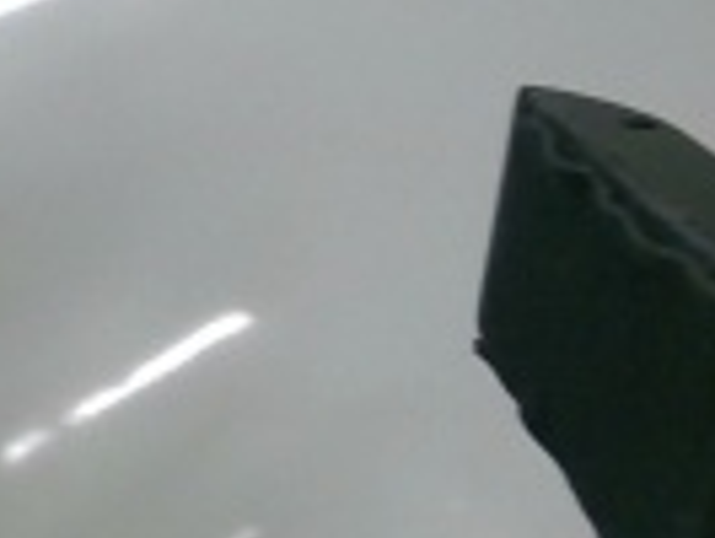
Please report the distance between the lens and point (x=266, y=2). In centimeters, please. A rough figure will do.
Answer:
Approximately 19 centimeters.
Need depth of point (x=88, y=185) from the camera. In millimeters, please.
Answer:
Looks like 165 millimeters.
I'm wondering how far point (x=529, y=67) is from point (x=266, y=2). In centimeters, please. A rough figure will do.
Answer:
~6 centimeters
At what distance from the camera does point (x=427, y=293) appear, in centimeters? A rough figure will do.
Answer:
It's 20 centimeters away.
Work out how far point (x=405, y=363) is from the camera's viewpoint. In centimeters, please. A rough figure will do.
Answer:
Approximately 20 centimeters.
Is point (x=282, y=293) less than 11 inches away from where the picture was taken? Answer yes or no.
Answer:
Yes
